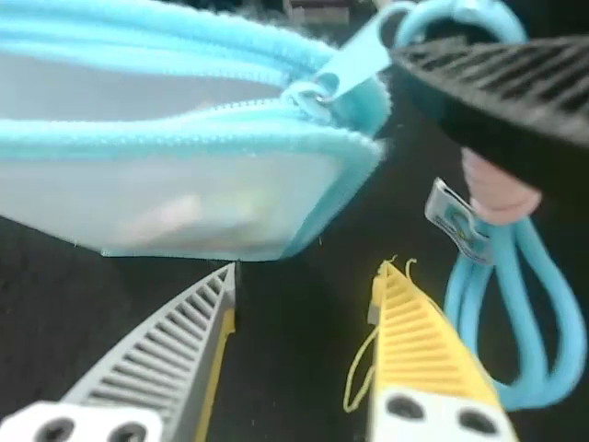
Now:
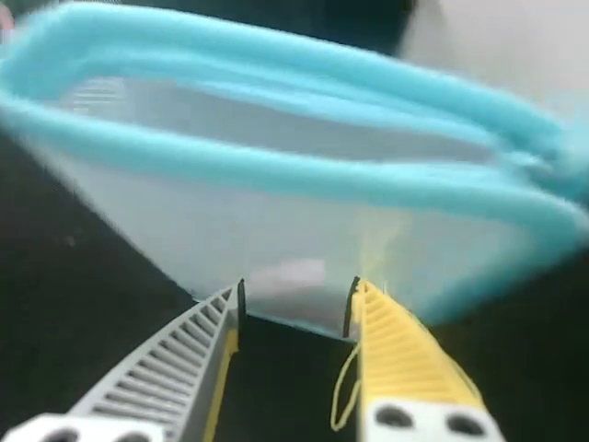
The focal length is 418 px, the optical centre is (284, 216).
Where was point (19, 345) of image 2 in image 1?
out of view
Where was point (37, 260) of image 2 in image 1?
out of view
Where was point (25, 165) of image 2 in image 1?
out of view
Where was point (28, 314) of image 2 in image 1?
out of view
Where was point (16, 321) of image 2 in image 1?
out of view
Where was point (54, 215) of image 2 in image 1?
out of view
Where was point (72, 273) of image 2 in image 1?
out of view
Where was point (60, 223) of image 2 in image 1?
out of view
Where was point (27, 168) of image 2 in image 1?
out of view
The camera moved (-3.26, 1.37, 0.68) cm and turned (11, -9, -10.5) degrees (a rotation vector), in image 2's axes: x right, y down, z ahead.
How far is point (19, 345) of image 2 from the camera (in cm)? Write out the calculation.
In image 1: out of view, so can't triangulate
Depth ≈ 25.6 cm
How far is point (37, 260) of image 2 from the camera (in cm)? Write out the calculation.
In image 1: out of view, so can't triangulate
Depth ≈ 31.1 cm
